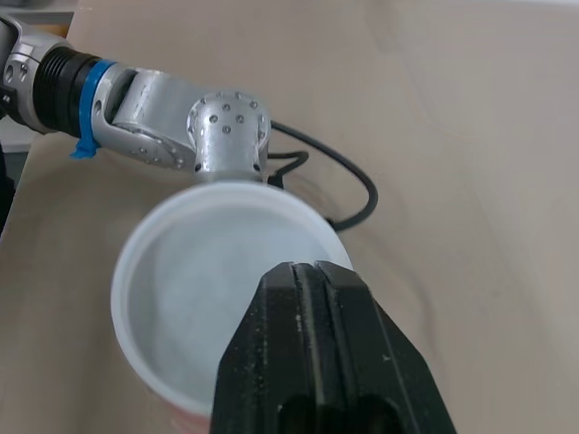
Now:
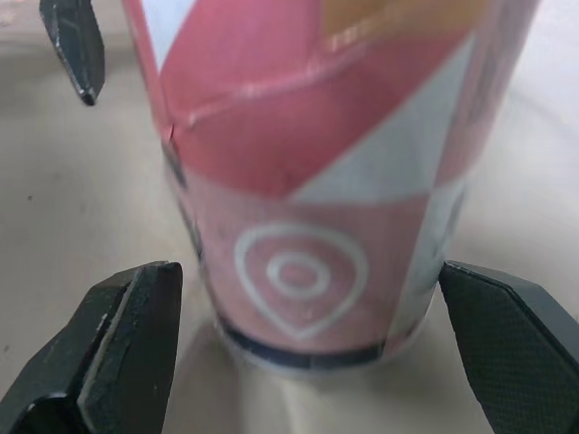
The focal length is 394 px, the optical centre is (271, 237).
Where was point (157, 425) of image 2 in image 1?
out of view
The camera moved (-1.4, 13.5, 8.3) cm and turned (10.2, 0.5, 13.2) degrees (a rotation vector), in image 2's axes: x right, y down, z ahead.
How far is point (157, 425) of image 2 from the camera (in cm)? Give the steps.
Match in image 1: out of view, so can't triangulate
Depth by eye ~ 7.4 cm
